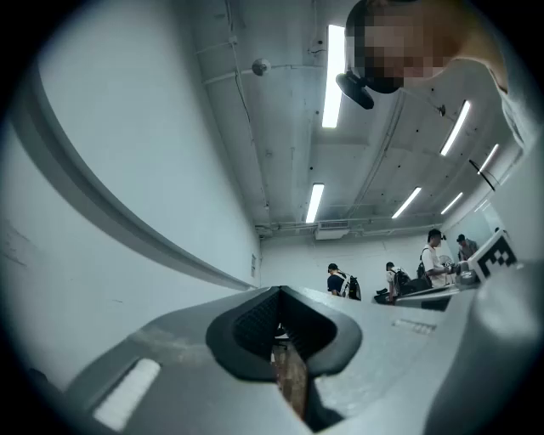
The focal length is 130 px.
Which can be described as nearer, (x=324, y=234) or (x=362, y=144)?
(x=362, y=144)

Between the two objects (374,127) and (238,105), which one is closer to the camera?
(238,105)

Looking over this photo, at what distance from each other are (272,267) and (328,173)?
2938mm

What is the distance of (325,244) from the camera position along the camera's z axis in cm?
393.6

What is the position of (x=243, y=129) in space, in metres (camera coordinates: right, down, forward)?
(-0.468, -1.312, 1.601)

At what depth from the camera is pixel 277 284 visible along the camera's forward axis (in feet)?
11.08

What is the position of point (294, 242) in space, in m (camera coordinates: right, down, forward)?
(0.607, 0.741, 4.084)

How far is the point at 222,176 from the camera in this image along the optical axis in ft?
5.60

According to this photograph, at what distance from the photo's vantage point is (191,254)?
38.78 inches

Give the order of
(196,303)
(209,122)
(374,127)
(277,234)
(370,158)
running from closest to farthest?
(196,303), (209,122), (374,127), (370,158), (277,234)

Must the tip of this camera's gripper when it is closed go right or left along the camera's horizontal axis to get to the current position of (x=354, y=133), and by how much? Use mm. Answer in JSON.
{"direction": "right", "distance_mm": 1412}

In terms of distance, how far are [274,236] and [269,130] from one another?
3.18 m

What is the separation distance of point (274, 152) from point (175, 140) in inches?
63.45

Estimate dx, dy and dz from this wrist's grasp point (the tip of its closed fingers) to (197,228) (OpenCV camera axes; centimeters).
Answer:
(-75.5, 2.6, 100.1)

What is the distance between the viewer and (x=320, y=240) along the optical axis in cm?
404.2

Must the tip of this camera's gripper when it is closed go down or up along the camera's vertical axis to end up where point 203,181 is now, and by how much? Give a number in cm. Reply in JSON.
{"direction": "up", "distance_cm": 46.8}

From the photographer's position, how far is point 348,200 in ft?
10.54

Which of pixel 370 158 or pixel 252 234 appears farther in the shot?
pixel 252 234

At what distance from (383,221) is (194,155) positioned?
544.9 cm

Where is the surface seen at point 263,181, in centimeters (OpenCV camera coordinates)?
(-24.0, -72.6, 234.4)

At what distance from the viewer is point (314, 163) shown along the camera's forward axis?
2.37 m

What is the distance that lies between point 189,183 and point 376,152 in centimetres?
322.1

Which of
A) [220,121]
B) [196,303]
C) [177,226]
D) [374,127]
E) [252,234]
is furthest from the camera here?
[252,234]

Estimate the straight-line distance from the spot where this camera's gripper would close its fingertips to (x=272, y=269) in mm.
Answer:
3810

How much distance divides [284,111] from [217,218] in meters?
1.80

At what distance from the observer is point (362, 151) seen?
2089 mm

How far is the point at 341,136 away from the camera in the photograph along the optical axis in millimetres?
1898
